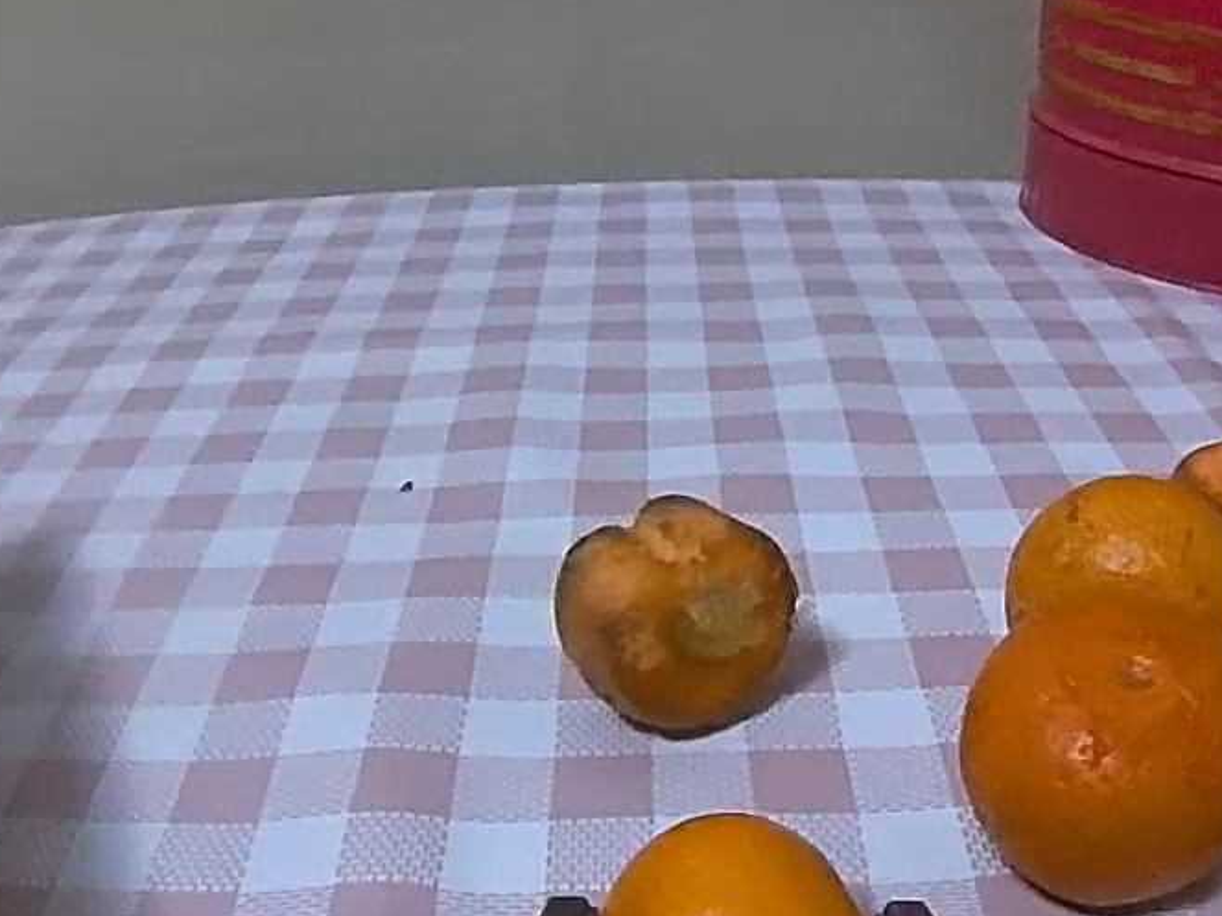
Query: If the image is revealed gradually from the bottom up, which of the brown fruit @ (671,605) or the smooth orange citrus fruit @ (1112,747) appears first? Answer in JSON.
Result: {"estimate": "the smooth orange citrus fruit"}
Query: To centre the smooth orange citrus fruit @ (1112,747) in a zoomed-in view, which direction should the view window pan, left or right? Answer in JSON.
Result: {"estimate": "right"}
Query: A crop window starts centred on the image; to move it farther from the smooth orange citrus fruit @ (1112,747), should it slide left or right? Answer in JSON.
Result: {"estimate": "left"}
